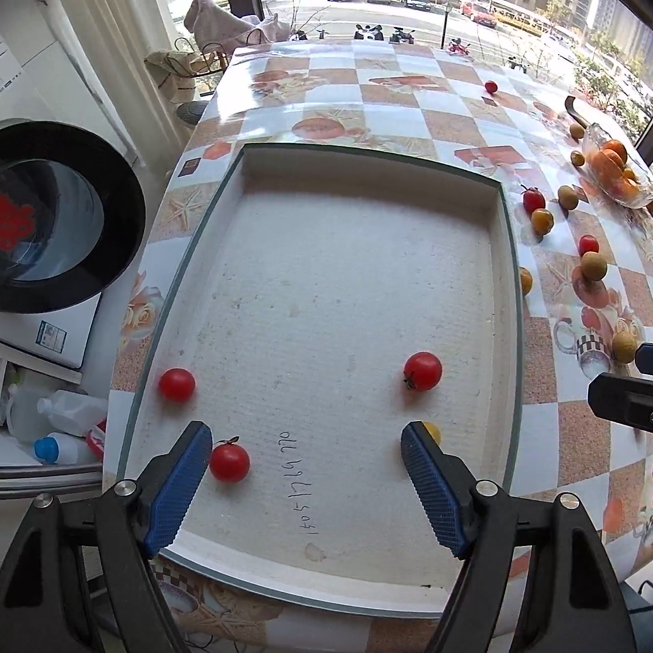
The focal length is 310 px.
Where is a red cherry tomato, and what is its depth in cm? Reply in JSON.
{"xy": [424, 368], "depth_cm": 15.8}
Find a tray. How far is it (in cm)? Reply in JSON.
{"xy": [326, 263], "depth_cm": 20.3}
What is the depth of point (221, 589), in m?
0.146
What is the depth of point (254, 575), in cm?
13.3
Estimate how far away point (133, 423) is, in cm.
15.5
